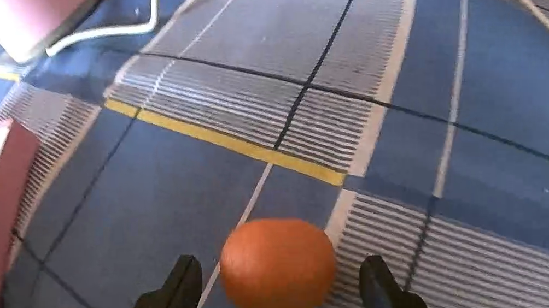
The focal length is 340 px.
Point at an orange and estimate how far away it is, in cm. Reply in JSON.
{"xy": [278, 267], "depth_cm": 10.1}
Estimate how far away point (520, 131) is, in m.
0.137
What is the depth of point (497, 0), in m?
0.158
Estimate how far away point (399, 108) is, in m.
0.160
